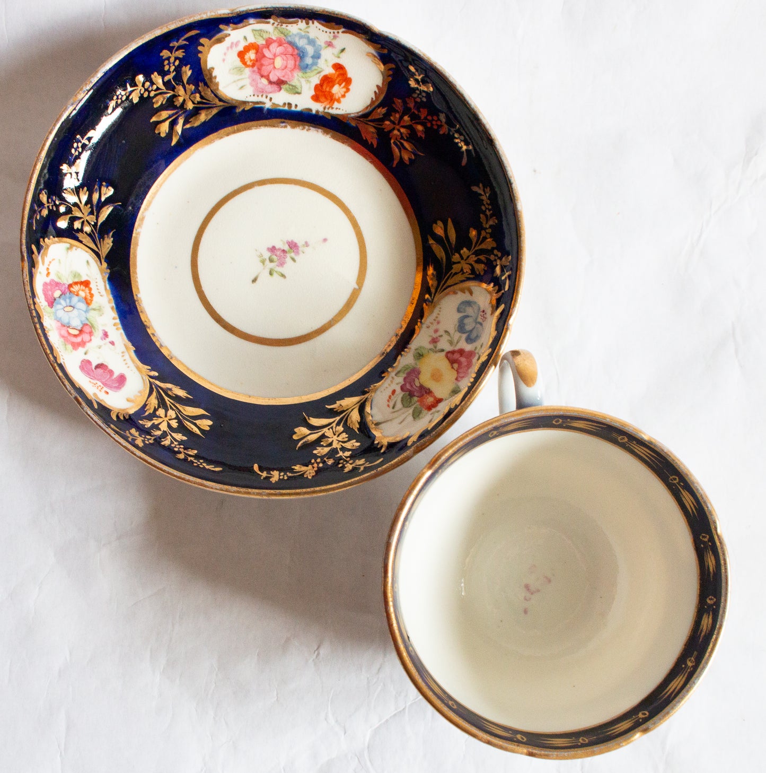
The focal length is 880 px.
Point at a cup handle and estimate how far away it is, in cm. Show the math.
Position in the image: (518, 381)
Edges: (518, 348), (518, 409)
Span in pixels = 409 - 348 = 61 px
True span: about 1.5 cm
Distance from the camera = focal length * true span / span in pixels = 880 * 1.5 / 61 = 21.6 cm
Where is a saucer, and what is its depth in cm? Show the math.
Position in the image: (272, 250)
Edges: (29, 196), (516, 304)
Span in pixels = sqrt((516 - 29)^2 + (304 - 196)^2) = 499 px
True span: about 13.9 cm
Distance from the camera = focal length * true span / span in pixels = 880 * 13.9 / 499 = 24.5 cm
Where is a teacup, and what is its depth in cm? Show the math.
Position in the image: (554, 576)
Edges: (517, 351), (584, 753)
Span in pixels = sqrt((584 - 517)^2 + (753 - 351)^2) = 408 px
True span: about 11.1 cm
Distance from the camera = focal length * true span / span in pixels = 880 * 11.1 / 408 = 23.9 cm
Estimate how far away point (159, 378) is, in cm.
24.6
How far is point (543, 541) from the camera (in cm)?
25.4
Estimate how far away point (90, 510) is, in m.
0.26
